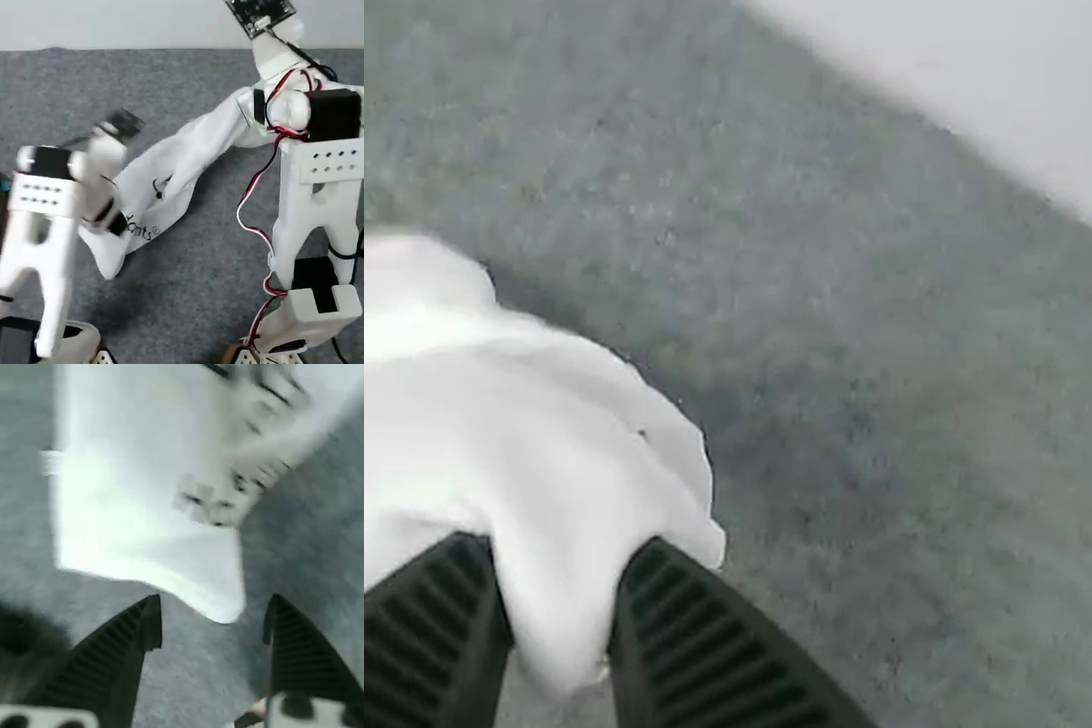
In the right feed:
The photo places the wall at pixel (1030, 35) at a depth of 41.2 centimetres.
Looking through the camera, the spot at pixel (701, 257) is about 38.8 centimetres away.
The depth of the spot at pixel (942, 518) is 40.0 centimetres.
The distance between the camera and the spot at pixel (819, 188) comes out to 41.8 centimetres.
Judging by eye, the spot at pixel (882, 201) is 42.8 centimetres from the camera.
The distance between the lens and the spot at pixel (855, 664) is 37.0 centimetres.
